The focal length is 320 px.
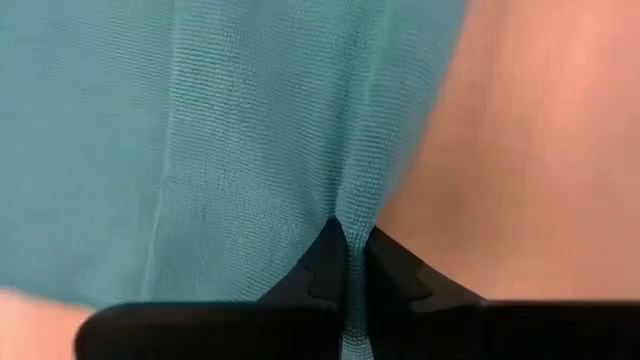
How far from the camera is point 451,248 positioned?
11.1 centimetres

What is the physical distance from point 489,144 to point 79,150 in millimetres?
147

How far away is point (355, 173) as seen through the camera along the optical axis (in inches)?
4.09

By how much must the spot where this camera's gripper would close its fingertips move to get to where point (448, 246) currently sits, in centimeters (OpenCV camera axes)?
(3.3, 0.3, 0.1)

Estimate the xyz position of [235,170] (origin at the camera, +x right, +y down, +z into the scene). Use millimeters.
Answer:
(-31, -5, 117)

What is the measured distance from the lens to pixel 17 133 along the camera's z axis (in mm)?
119

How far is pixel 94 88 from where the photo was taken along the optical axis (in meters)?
0.117

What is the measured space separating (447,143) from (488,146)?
1.3cm

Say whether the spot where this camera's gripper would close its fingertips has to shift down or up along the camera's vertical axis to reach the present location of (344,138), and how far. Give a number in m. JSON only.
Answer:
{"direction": "up", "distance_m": 0.034}

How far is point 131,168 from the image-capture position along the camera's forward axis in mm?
121

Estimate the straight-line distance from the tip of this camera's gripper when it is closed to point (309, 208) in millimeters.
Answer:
18

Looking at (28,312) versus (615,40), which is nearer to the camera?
(615,40)

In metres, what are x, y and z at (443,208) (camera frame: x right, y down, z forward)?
(0.041, 0.008, 0.108)

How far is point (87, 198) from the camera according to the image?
0.407 feet

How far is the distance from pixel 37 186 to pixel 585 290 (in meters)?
0.202

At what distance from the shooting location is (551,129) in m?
0.101

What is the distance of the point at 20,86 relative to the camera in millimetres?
116

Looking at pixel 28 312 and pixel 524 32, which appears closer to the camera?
pixel 524 32

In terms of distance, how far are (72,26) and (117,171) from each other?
5.2cm

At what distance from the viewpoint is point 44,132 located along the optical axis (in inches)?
4.71

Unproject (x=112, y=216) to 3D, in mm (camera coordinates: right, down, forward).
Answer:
(-82, 13, 125)

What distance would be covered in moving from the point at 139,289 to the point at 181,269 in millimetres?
20

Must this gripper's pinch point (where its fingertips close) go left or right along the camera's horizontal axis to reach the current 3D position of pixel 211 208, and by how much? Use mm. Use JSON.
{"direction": "left", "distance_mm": 51}

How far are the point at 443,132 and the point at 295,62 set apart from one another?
0.054 m
